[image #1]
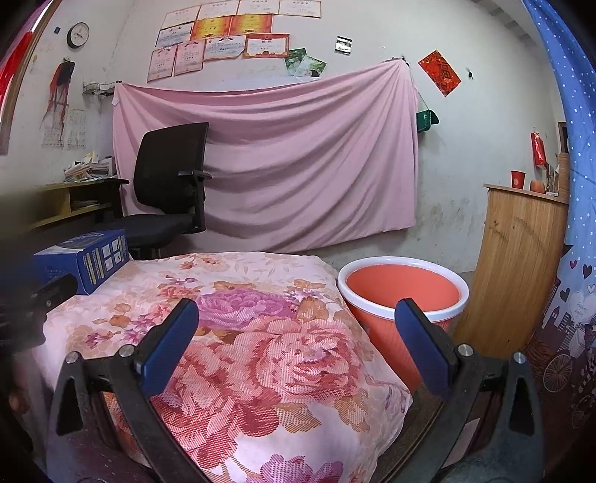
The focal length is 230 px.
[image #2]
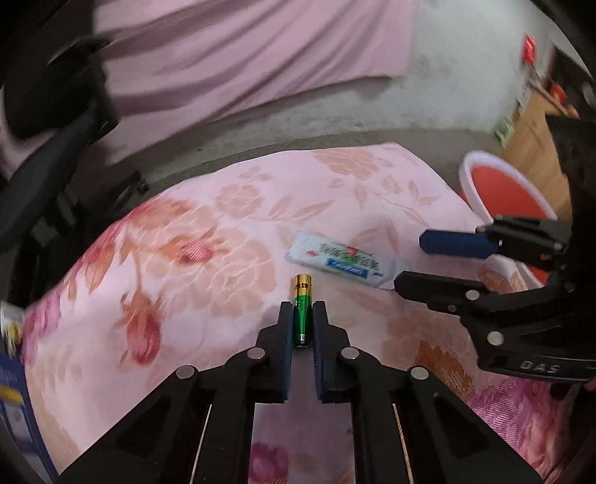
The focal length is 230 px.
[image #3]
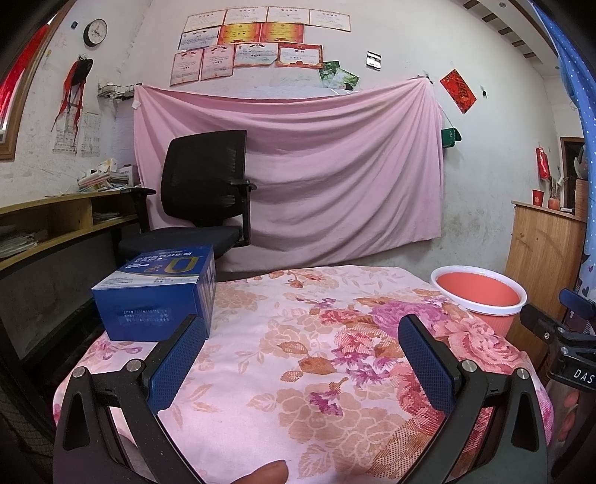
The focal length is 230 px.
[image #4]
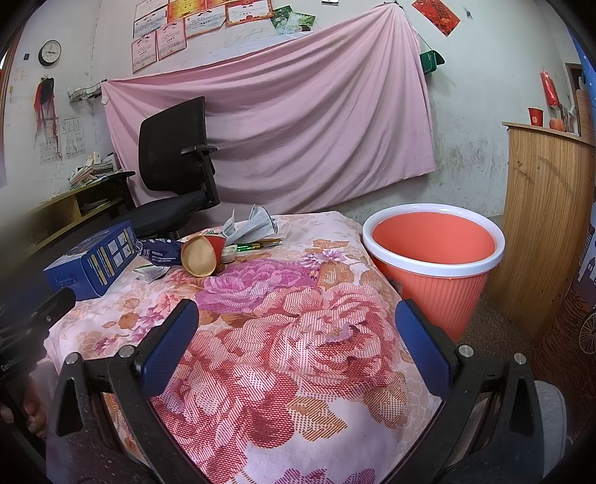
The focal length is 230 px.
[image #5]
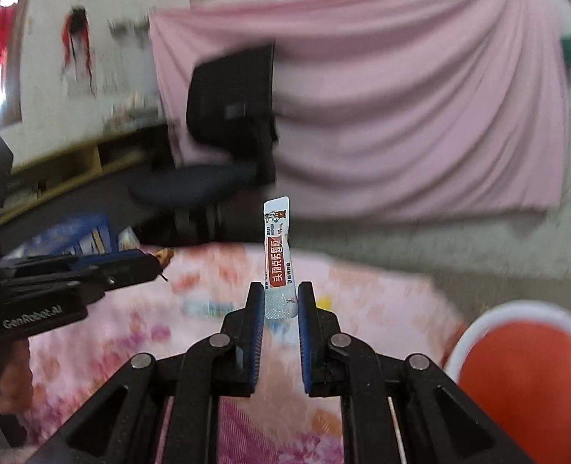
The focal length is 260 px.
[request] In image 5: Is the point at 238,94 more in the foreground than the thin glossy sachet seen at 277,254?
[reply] No
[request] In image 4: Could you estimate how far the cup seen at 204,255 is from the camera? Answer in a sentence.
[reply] The estimated depth of the cup seen at 204,255 from the camera is 10.6 in.
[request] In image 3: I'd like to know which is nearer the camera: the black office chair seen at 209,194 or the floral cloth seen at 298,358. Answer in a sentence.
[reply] Between the black office chair seen at 209,194 and the floral cloth seen at 298,358, the lens is nearest to the floral cloth.
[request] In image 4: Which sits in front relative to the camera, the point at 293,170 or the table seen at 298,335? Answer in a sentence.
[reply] Checking the point at 293,170 against the table seen at 298,335, the one with less depth is the table seen at 298,335.
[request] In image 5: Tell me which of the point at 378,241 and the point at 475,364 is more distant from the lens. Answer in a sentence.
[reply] In terms of distance to the camera, between the point at 378,241 and the point at 475,364 the larger belongs to the point at 378,241.
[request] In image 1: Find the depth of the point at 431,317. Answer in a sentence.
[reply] The z-distance from the camera to the point at 431,317 is 11.0 in.
